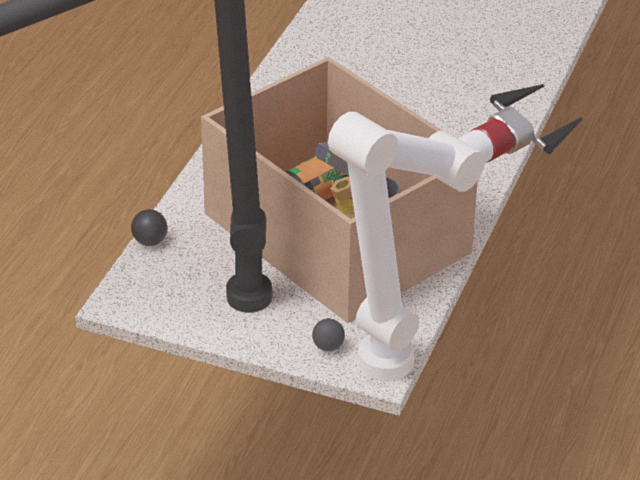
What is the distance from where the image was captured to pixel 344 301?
3.28 m

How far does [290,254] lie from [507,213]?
4.272 feet

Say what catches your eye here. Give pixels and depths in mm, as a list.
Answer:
- nut [342,189]: 3314 mm

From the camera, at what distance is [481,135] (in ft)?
10.13

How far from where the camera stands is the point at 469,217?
11.148 ft

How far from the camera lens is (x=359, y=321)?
10.388ft

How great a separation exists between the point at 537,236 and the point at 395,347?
140.9 centimetres

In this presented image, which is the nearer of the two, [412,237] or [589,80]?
[412,237]

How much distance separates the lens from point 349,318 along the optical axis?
3.30m

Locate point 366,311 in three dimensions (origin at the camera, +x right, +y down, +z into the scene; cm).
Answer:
(7.7, 11.8, 315.4)

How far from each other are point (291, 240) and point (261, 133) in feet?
0.90

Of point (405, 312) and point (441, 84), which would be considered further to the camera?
point (441, 84)

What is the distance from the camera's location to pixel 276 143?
3.56m

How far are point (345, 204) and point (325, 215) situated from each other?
133mm

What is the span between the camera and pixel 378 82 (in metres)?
3.88

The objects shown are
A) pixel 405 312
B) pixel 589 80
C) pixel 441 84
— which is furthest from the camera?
pixel 589 80

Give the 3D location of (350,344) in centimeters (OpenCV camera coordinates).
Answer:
(5.2, 17.8, 326.5)

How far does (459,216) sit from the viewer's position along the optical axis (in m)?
3.38
